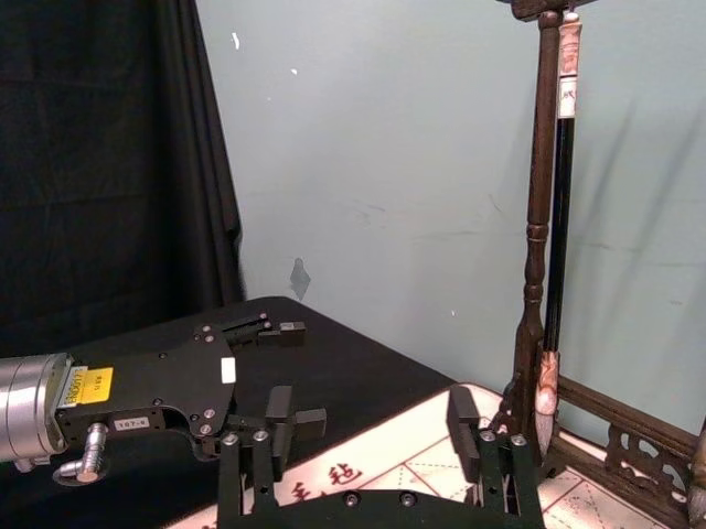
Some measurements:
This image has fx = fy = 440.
what is distance of the black curtain located at (100, 165) to the camera
[cm]
76.9

I'd like to know the distance between the spot at (311, 471) and the spot at (297, 98). [cm]
50.4

